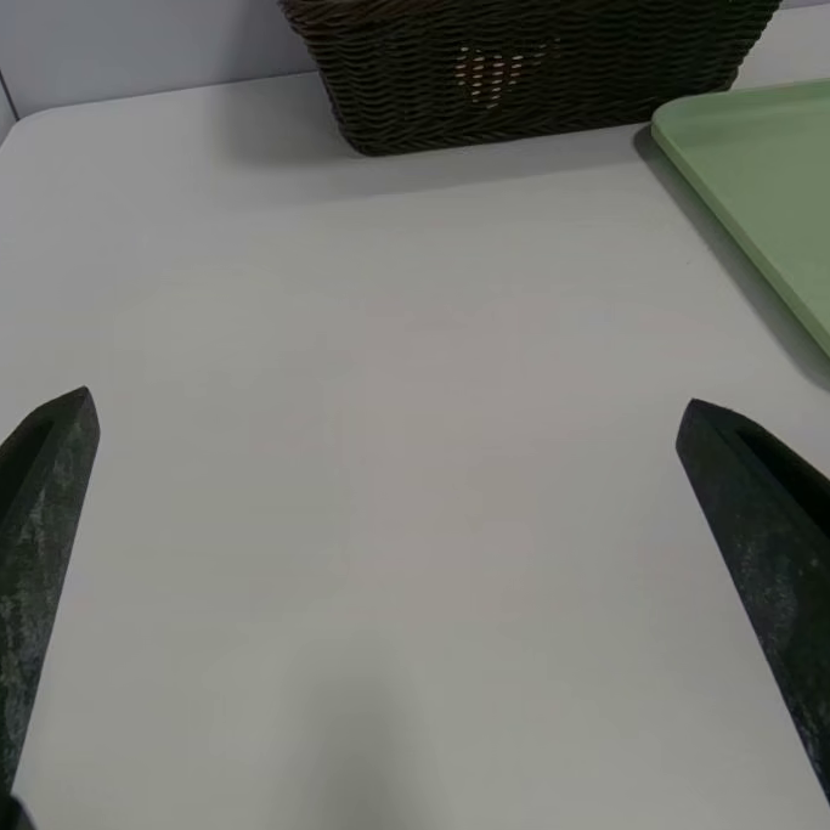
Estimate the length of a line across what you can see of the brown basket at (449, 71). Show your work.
Actual size ≈ 24.3 cm
Opposite edges: (322, 77), (733, 77)
Apparent size = 733 - 322 = 411 px
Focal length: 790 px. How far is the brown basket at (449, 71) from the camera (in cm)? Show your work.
Distance = focal length * actual size / apparent size = 790 * 24.3 / 411 = 46.7 cm
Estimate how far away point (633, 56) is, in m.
0.43
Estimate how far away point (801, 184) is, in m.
0.39
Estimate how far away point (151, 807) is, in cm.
21.5
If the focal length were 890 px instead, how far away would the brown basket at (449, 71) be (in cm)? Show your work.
Distance = focal length * actual size / apparent size = 890 * 24.3 / 411 = 52.6 cm
